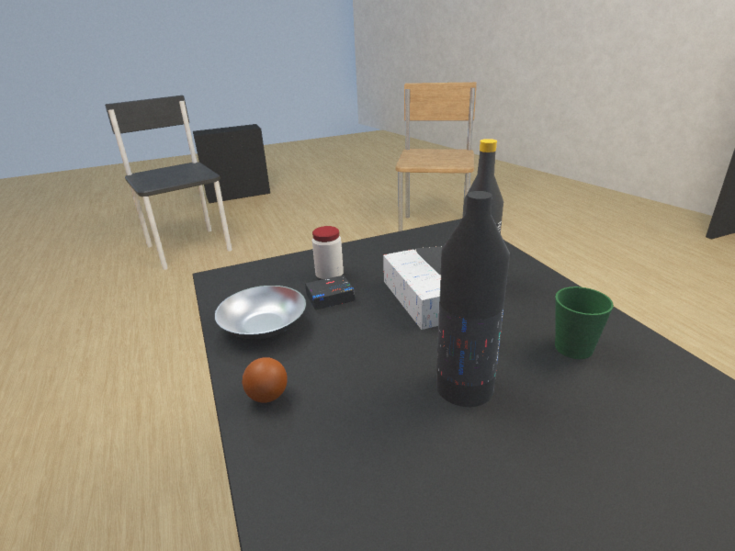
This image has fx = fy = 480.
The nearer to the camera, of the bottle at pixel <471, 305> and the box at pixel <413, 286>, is the bottle.
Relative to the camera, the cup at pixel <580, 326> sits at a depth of 74.6 centimetres.
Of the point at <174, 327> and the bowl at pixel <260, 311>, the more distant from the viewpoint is the point at <174, 327>.
